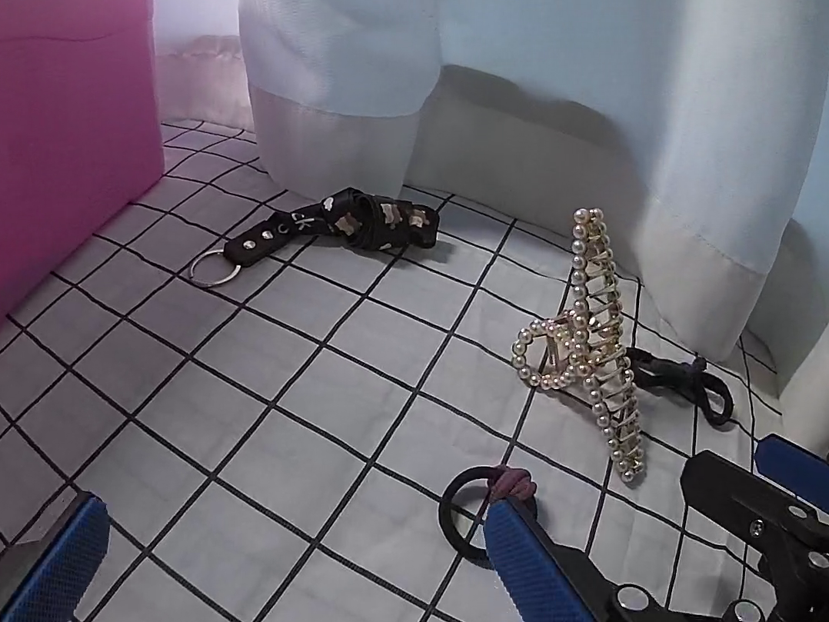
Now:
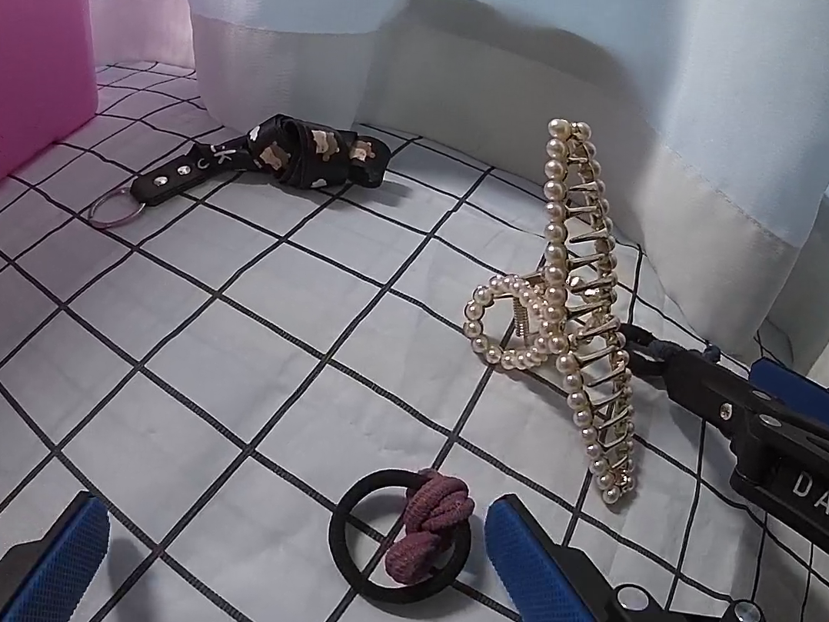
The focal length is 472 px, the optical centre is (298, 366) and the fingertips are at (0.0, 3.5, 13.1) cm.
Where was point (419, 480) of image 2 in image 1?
[496, 472]
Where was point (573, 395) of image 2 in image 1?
[595, 405]
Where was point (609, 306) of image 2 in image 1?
[618, 338]
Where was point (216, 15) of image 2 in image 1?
[283, 94]
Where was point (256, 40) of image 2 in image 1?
[323, 120]
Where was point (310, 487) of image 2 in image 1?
[420, 485]
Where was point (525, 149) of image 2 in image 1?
[543, 204]
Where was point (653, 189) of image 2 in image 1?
[648, 234]
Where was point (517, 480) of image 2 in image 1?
[560, 470]
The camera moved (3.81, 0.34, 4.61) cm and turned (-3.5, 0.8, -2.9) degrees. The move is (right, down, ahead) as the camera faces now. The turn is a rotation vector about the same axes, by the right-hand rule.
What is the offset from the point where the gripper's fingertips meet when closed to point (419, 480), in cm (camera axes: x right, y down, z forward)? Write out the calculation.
Same point in image 1: (496, 472)
Lens distortion: too large to triangulate
Estimated depth ≈ 11.8 cm
Right of the camera ≈ 3.2 cm
Down from the camera ≈ 3.0 cm
From the fingertips = (right, down, depth) - fingertips = (3.2, 3.0, 11.8) - (0.0, 3.5, 13.1) = (3.2, -0.5, -1.3) cm
Between the fingers? maybe
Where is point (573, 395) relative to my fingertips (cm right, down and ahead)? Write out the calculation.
Same point in image 1: (595, 405)
Lens distortion: too large to triangulate
Estimated depth ≈ 11.9 cm
Right of the camera ≈ 7.9 cm
Down from the camera ≈ 0.8 cm
From the fingertips = (right, down, depth) - fingertips = (7.9, 0.8, 11.9) - (0.0, 3.5, 13.1) = (7.9, -2.7, -1.2) cm
Between the fingers? no
